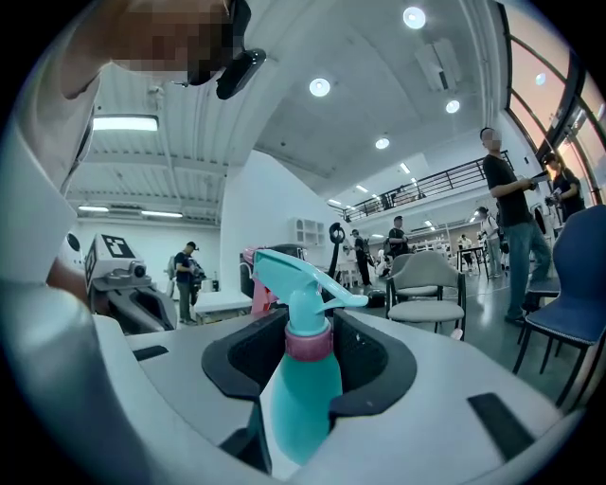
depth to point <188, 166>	1.83m
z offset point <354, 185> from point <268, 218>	3.85m
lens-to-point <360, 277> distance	4.29m
